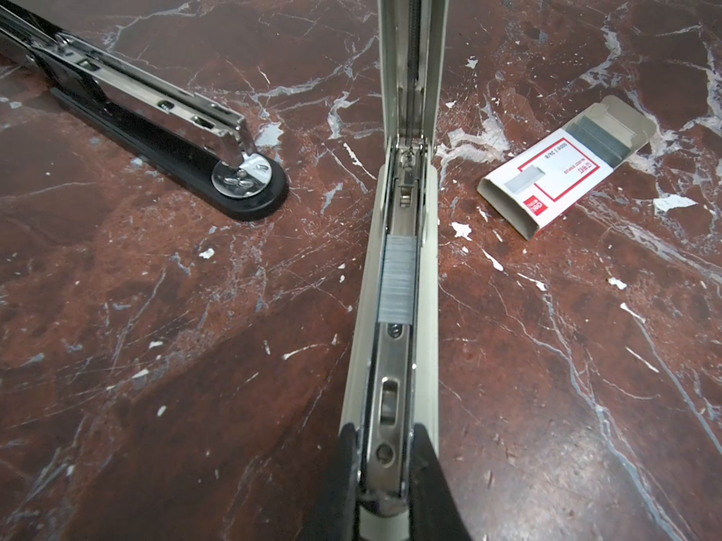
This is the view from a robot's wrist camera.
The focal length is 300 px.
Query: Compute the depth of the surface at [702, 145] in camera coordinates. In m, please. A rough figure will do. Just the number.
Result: 0.18
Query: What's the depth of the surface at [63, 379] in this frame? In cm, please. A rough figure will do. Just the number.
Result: 13
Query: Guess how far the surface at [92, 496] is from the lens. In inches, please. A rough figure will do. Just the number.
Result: 4
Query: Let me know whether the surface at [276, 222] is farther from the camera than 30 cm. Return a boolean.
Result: False
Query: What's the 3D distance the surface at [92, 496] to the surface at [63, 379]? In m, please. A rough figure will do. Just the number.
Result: 0.04
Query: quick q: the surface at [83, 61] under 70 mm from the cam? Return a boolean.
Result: False
